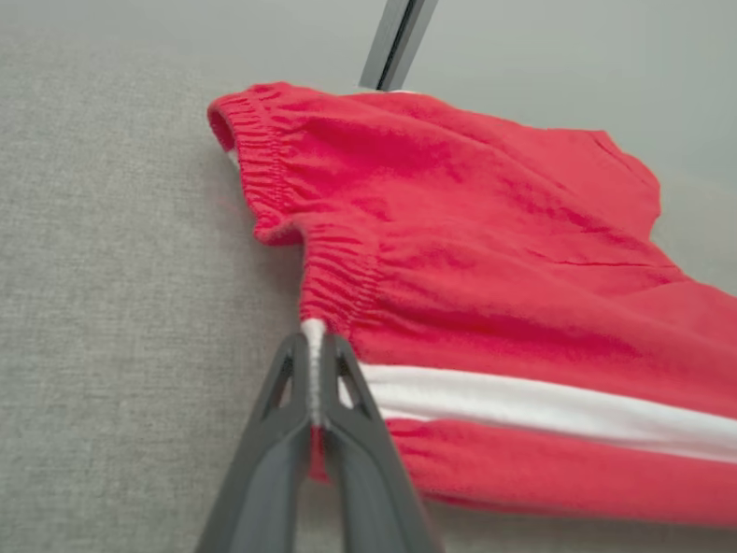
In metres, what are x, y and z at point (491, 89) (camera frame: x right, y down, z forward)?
(0.194, -0.297, 0.773)

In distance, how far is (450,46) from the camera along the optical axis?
713 mm

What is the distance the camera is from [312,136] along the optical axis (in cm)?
21.2

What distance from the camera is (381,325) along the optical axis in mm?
155

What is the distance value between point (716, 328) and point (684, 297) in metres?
0.021

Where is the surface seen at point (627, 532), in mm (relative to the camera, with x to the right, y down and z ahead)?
(94, 93, 165)

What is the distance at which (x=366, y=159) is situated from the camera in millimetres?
223

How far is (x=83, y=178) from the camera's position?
18.9cm

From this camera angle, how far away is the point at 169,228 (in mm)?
185

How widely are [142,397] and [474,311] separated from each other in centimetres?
11.3

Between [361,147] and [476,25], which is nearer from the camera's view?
[361,147]

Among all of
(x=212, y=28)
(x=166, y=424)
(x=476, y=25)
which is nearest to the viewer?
(x=166, y=424)

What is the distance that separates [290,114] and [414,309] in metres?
0.109

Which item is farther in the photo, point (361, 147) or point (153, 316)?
point (361, 147)

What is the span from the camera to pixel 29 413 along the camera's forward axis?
4.64 inches

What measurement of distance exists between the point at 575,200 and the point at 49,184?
262mm

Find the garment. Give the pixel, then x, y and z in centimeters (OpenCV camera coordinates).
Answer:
(520, 268), at (5.7, -0.3, 18.1)

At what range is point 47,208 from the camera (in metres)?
0.171
